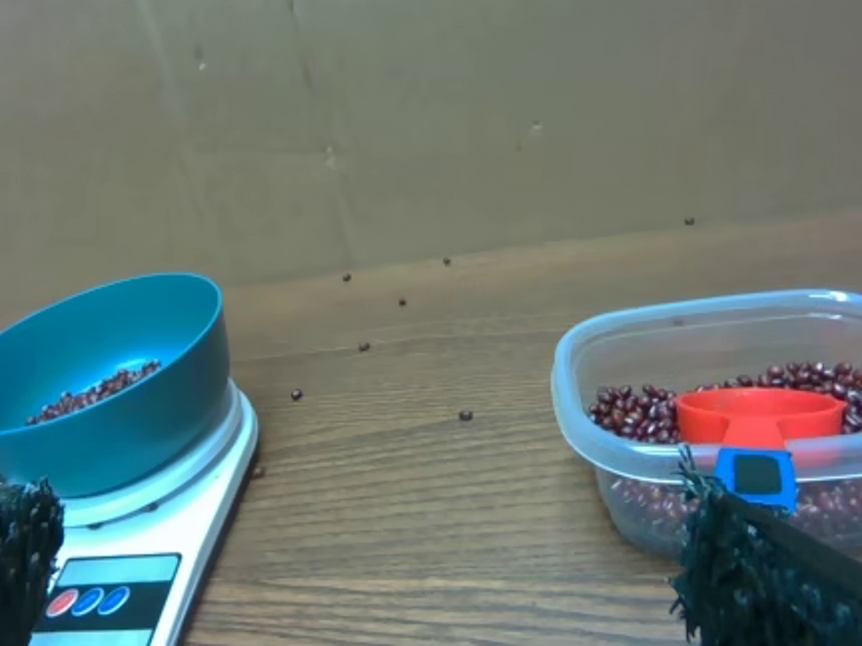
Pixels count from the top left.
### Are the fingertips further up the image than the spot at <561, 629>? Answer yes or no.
yes

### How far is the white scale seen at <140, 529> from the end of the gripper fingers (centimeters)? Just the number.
29.1

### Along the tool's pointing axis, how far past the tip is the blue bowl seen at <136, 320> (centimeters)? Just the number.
33.0

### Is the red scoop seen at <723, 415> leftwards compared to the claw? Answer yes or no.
no

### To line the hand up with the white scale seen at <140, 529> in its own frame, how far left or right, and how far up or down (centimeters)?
left by 12.6, then down by 18.8

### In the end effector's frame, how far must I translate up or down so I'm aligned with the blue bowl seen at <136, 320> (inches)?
down by 5.5

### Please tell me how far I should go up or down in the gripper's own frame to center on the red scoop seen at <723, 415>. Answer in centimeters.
down by 8.6

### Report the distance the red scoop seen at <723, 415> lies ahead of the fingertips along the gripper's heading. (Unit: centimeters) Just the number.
14.6

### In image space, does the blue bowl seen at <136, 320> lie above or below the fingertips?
above

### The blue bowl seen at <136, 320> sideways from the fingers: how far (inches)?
left by 6.8

